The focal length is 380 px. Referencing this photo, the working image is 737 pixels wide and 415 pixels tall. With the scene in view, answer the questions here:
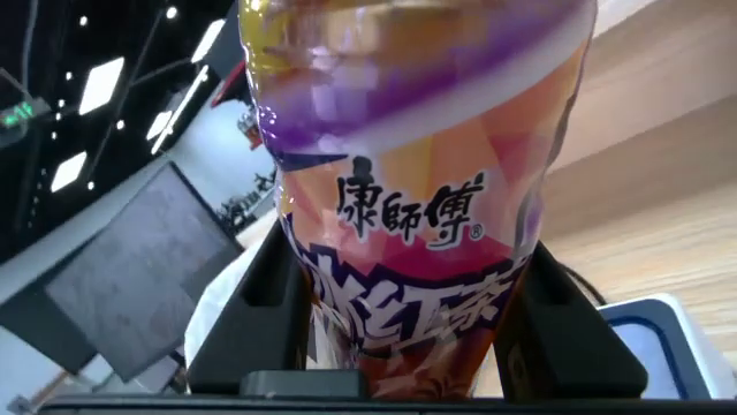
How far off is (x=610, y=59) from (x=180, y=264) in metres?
0.71

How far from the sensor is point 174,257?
2.256 ft

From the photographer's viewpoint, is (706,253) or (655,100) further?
(655,100)

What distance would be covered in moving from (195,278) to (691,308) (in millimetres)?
688

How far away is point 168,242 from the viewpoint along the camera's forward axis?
681 mm

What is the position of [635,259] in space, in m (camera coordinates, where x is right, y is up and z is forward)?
(0.215, -0.041, 0.298)

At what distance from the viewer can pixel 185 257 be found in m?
0.68

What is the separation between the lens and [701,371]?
165 millimetres

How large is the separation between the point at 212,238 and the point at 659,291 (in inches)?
23.80

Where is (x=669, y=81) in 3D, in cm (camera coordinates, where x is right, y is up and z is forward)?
(29.2, 12.3, 35.8)

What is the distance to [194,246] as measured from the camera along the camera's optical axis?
662 millimetres

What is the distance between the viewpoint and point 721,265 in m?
0.25

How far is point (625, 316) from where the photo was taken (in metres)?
0.21

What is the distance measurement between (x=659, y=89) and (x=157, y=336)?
36.76 inches

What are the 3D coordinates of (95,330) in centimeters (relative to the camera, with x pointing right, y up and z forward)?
(-62.2, -27.9, 85.9)

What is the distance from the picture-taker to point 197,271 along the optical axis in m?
0.68

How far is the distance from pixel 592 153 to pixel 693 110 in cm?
9.5

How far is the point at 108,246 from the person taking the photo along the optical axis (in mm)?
748
